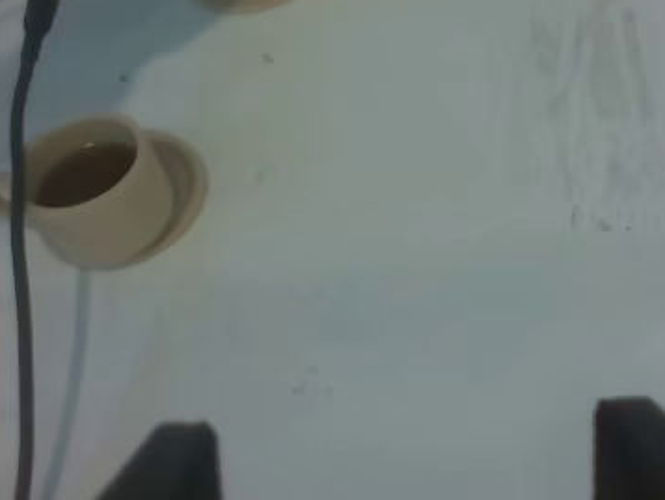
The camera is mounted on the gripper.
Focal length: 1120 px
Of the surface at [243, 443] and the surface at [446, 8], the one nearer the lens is the surface at [243, 443].
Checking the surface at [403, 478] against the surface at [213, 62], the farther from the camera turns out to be the surface at [213, 62].
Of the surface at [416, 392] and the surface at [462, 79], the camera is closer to the surface at [416, 392].
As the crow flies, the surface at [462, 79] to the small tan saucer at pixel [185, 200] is 12.6 cm.
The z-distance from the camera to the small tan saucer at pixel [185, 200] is 44.9 cm.
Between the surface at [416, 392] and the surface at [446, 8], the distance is 19.4 cm.
